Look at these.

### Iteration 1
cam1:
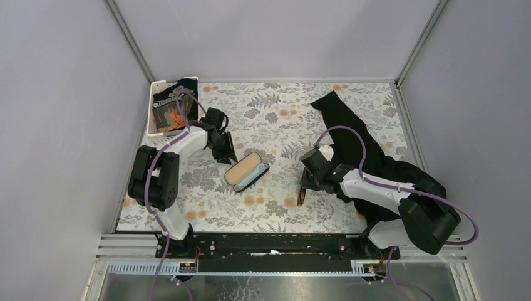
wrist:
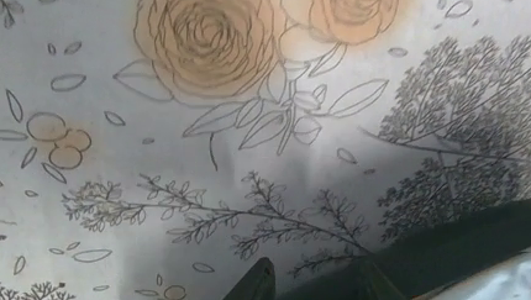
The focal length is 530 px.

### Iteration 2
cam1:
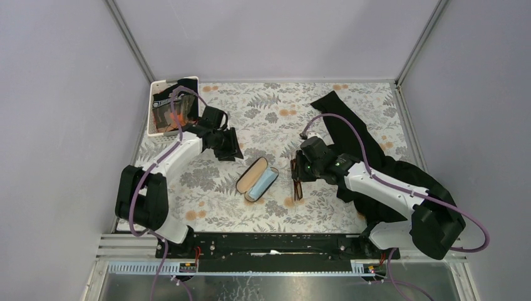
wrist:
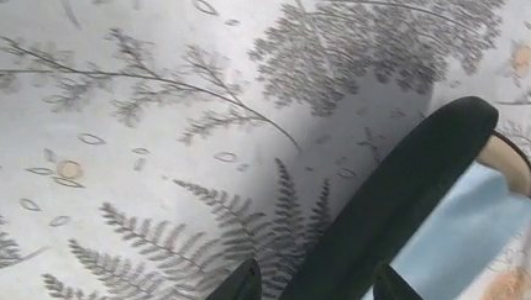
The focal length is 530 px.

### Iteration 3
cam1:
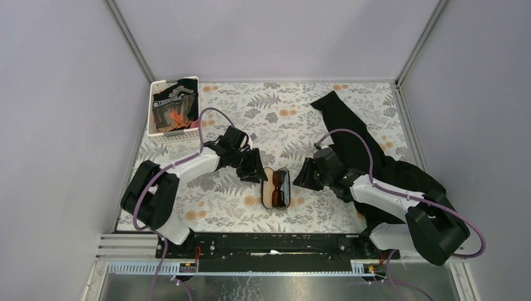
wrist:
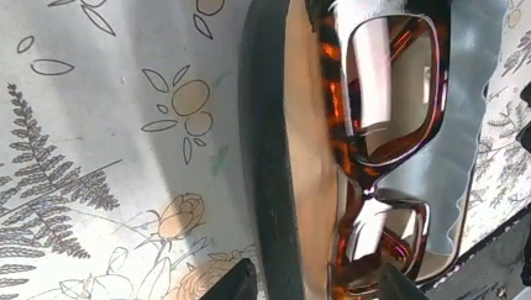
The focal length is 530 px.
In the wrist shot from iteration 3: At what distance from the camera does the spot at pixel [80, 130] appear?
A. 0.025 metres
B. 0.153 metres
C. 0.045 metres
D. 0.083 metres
B. 0.153 metres
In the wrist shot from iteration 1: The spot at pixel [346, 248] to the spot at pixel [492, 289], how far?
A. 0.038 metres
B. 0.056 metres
B. 0.056 metres
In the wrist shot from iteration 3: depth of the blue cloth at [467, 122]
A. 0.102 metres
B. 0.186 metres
B. 0.186 metres
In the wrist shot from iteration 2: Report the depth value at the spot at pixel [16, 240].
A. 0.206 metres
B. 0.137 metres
A. 0.206 metres
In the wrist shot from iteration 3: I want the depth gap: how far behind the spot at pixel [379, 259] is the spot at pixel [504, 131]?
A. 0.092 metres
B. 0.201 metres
A. 0.092 metres
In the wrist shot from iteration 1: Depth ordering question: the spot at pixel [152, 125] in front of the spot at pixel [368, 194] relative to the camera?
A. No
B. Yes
B. Yes
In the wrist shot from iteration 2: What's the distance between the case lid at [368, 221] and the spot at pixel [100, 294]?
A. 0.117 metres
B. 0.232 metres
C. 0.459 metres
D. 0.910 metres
A. 0.117 metres
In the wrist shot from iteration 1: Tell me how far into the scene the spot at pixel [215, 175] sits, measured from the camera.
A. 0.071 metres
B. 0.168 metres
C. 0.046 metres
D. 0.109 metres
B. 0.168 metres
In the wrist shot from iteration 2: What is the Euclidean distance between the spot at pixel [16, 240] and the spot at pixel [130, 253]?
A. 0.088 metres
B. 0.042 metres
B. 0.042 metres
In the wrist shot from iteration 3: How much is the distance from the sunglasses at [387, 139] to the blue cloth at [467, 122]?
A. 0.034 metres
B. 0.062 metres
A. 0.034 metres
